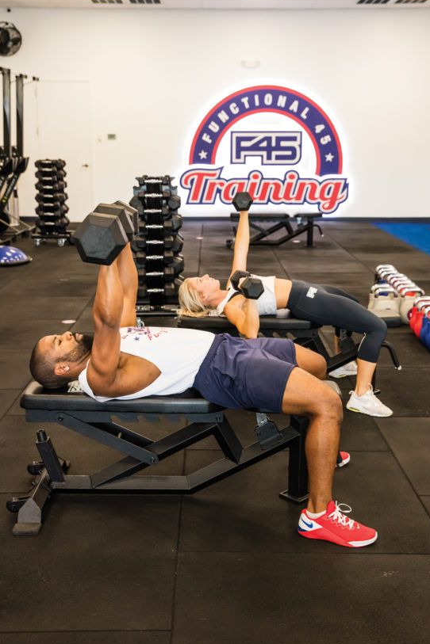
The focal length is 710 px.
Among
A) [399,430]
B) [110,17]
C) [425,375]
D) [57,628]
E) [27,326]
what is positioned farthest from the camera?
[110,17]

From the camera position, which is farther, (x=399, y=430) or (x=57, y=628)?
(x=399, y=430)

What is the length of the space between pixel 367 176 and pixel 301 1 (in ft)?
8.23

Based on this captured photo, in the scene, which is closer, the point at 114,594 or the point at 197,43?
the point at 114,594

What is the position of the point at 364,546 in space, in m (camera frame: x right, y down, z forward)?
(0.47, 0.71, 2.22)

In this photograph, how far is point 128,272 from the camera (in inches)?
105

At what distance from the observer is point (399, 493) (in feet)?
8.39

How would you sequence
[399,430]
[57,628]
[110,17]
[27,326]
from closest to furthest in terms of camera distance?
[57,628]
[399,430]
[27,326]
[110,17]

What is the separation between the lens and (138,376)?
89.7 inches

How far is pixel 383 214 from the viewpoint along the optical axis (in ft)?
33.8

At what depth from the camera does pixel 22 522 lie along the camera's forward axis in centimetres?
232

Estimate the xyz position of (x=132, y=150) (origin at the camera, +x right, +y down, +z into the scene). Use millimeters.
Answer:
(-1165, -2442, 10007)

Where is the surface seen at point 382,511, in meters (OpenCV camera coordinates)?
(0.57, 0.65, 2.43)

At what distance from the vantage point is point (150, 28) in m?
9.57

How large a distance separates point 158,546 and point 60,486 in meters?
0.46

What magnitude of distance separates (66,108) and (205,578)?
8.84 m

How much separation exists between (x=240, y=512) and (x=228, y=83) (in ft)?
27.5

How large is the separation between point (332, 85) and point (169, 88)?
226 cm

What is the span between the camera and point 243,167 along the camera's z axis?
10.0 meters

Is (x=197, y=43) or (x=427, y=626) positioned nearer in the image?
(x=427, y=626)

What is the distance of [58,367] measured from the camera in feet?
7.56

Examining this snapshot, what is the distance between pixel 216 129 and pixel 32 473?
8.02 metres

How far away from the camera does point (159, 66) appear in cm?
971
